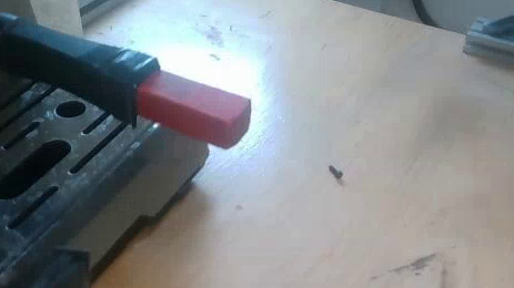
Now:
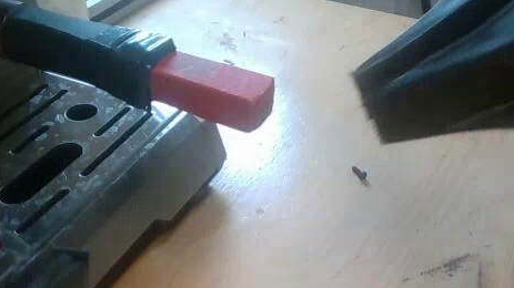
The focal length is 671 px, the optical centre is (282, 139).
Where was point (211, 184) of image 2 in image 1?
[193, 180]
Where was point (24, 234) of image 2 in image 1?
[16, 229]
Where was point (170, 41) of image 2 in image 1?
[155, 60]
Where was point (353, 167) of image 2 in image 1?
[330, 166]
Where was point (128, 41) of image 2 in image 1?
[116, 60]
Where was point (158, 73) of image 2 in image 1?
[143, 93]
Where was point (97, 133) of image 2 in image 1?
[85, 131]
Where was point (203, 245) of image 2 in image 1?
[185, 239]
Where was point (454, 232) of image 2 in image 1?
[421, 232]
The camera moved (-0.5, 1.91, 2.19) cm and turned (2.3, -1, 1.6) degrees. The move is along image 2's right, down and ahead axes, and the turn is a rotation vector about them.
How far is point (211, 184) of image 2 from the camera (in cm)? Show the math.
Same point in image 1: (193, 180)
Lens distortion: small
Without the rotation = (193, 180) rotated by (-2.3, 1, -1.6) degrees = (206, 209)
Parallax in y = 209 - 184 = 25 px
Pixels from centre = 209 - 139 = 70 px
Depth = (focal length * move down - pixels from centre * move ahead) / parallax = (671 * 1.91 - 70 * 2.19) / 25 = (1281.61 - 153.3) / 25 = 1128.31 / 25 = 45.1 cm
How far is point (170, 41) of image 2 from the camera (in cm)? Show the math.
Same point in image 1: (155, 60)
Lens distortion: small
Without the rotation = (155, 60) rotated by (-2.3, 1, -1.6) degrees = (166, 91)
Parallax in y = 91 - 41 = 50 px
Pixels from centre = 91 - 139 = -48 px
Depth = (focal length * move down - pixels from centre * move ahead) / parallax = (671 * 1.91 - (-48) * 2.19) / 50 = (1281.61 - (-105.12)) / 50 = 1386.73 / 50 = 27.7 cm
